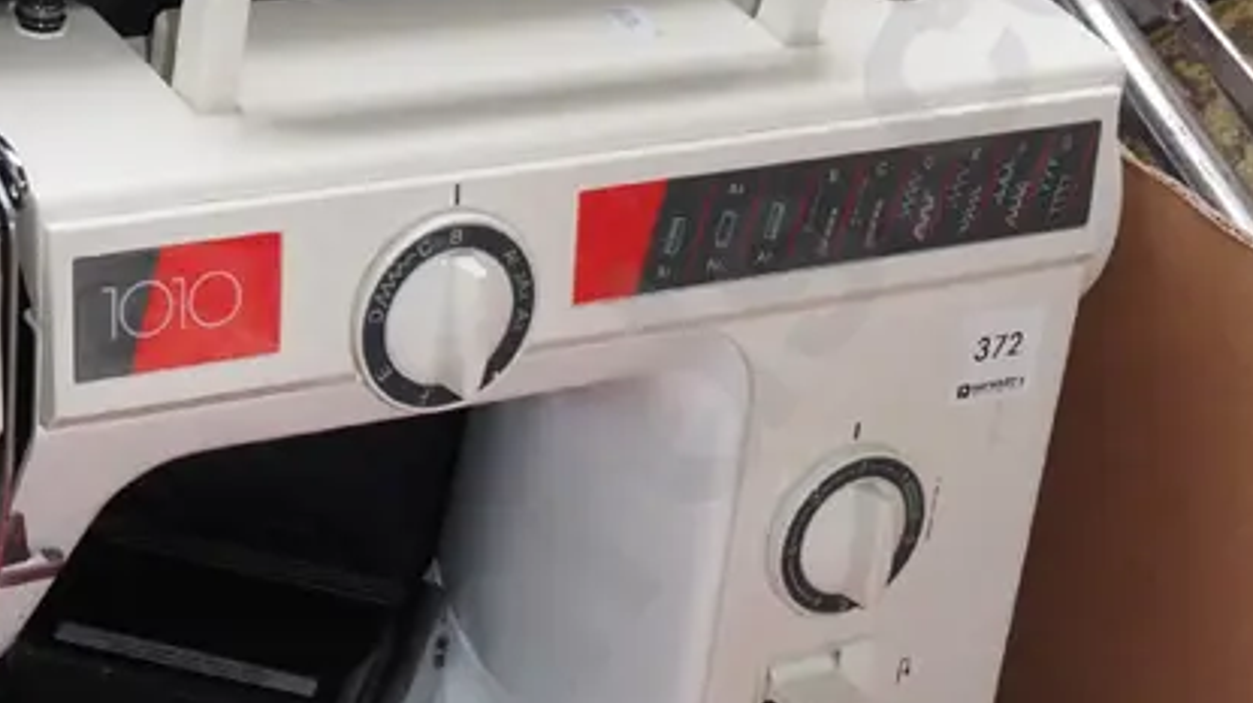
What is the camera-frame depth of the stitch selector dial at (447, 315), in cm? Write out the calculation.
Edge pixels: (447, 222), (447, 409)
Physical size parallel to the image plane ≈ 4.2 cm
Size in the image = 409 − 222 = 187 px
Focal length ≈ 3210 px
Distance = focal length × physical size / size in the image = 3210 × 4.2 / 187 = 72.1 cm
